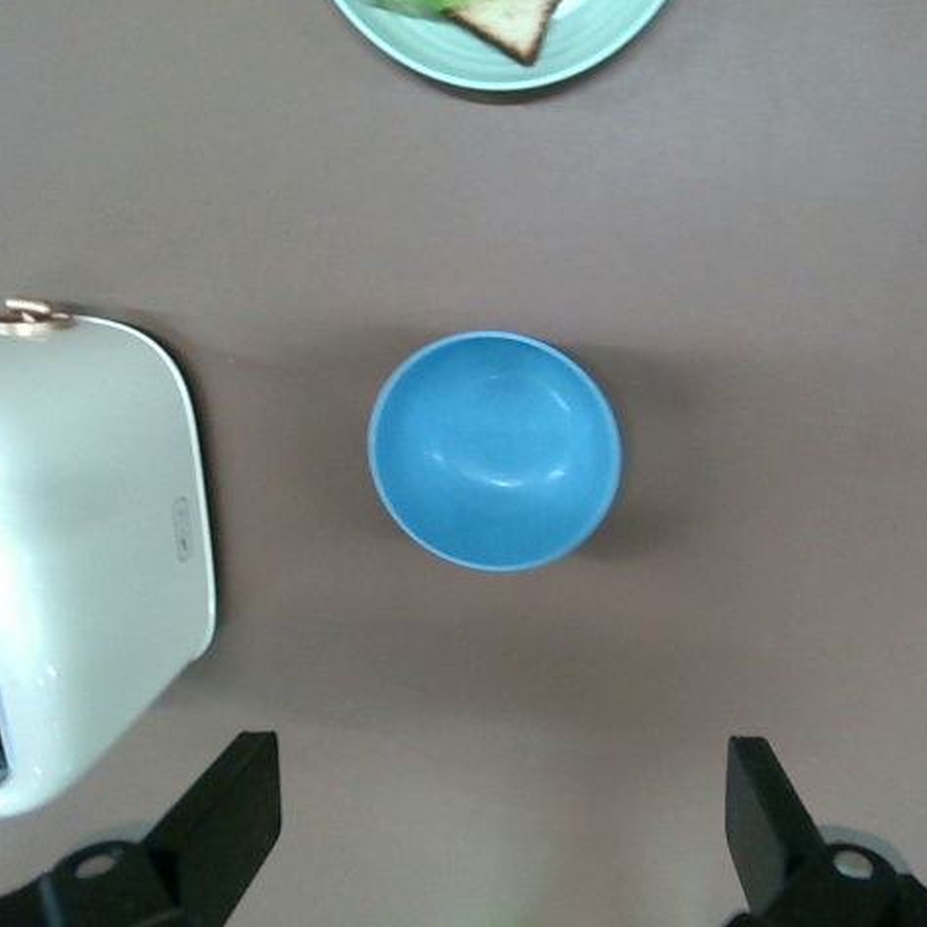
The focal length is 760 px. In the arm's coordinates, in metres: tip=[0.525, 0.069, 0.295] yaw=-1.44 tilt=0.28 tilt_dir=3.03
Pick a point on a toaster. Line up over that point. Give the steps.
Toaster: at (49, 563)
Where the gripper would land: (568, 398)
Offset right in the picture ≈ -0.223 m
Offset up in the picture ≈ -0.036 m
Picture right, in the arm's axes = (cos(yaw), sin(yaw)) = (cos(-1.44), sin(-1.44)) = (0.130, -0.991)
Picture up, in the arm's axes = (-sin(yaw), cos(yaw)) = (0.991, 0.130)
Move = offset right * picture right + offset up * picture up = -0.223 * (0.130, -0.991) + (-0.036) * (0.991, 0.130) = (-0.065, 0.216) m
Goal = tip + move = (0.525, 0.069) + (-0.065, 0.216) = (0.460, 0.285) m
Length of the move = sqrt((-0.065)^2 + 0.216^2) = 0.226 m
Lined up to begin with (within 0.02 m)? 0.226 >= 0.02, so no
